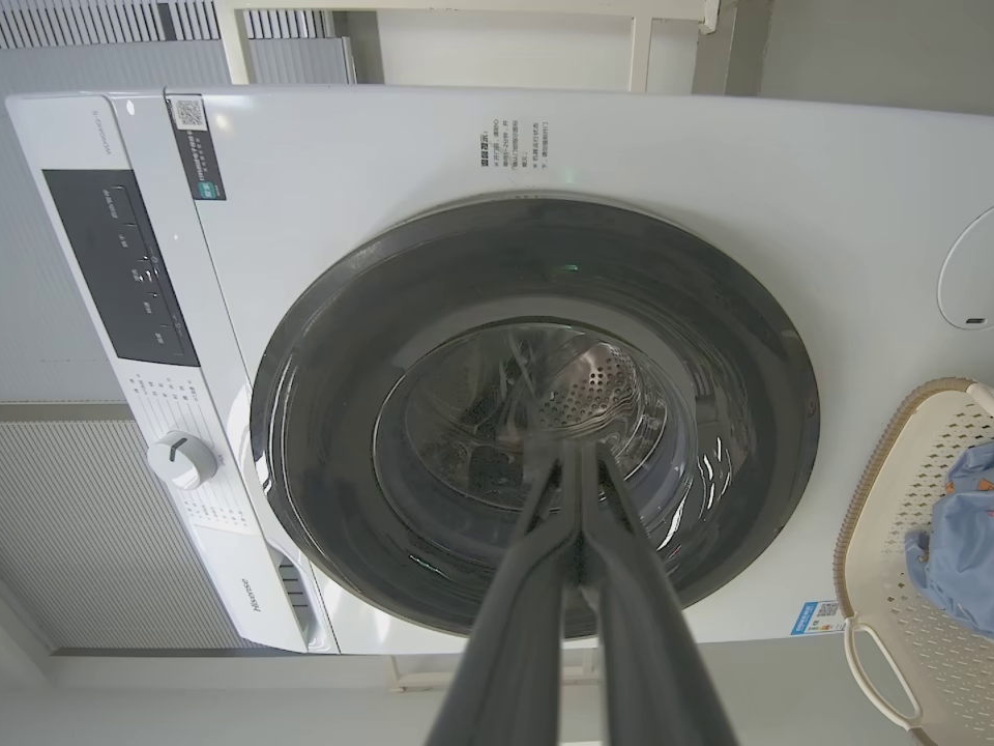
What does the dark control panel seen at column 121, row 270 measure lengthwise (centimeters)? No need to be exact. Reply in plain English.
The physical length of the dark control panel seen at column 121, row 270 comes to roughly 14 centimeters.
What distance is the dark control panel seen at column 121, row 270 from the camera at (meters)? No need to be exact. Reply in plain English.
From where the picture was taken, the dark control panel seen at column 121, row 270 is about 0.36 meters away.
